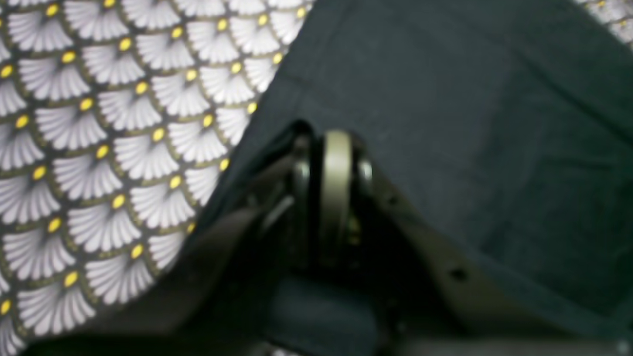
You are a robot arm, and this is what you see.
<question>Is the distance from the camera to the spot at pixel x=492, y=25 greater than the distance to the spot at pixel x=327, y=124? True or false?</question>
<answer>true</answer>
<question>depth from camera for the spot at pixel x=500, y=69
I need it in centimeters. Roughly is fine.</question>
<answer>~27 centimeters</answer>
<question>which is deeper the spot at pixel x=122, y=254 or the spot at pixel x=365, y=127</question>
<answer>the spot at pixel x=365, y=127</answer>
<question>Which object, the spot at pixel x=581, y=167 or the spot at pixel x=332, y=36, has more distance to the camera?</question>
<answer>the spot at pixel x=581, y=167</answer>
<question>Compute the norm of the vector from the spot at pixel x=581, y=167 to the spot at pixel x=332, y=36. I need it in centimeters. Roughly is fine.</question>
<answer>~25 centimeters</answer>
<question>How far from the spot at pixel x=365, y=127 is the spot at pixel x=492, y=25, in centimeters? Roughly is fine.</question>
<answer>~17 centimeters</answer>
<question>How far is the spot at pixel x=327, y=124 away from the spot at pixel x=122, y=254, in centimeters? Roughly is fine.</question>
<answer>~14 centimeters</answer>
